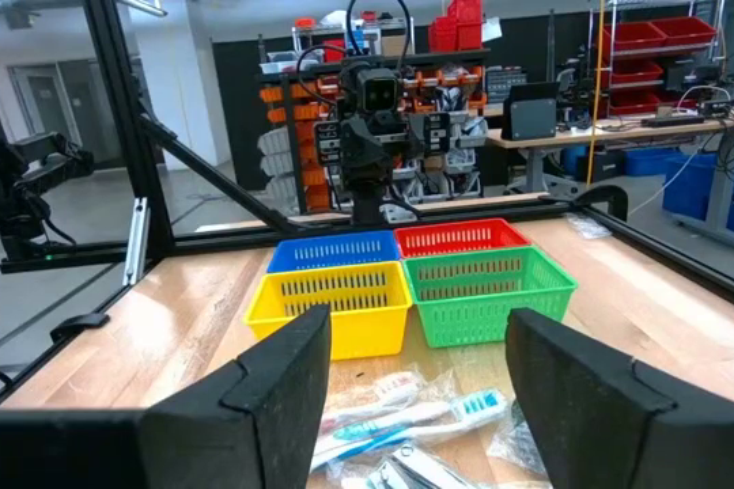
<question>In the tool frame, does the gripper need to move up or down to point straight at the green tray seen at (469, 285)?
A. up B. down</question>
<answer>B</answer>
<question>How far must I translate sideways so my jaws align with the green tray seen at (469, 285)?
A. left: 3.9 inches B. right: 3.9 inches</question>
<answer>B</answer>
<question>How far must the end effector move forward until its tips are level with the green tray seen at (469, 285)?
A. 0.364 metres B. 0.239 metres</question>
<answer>A</answer>
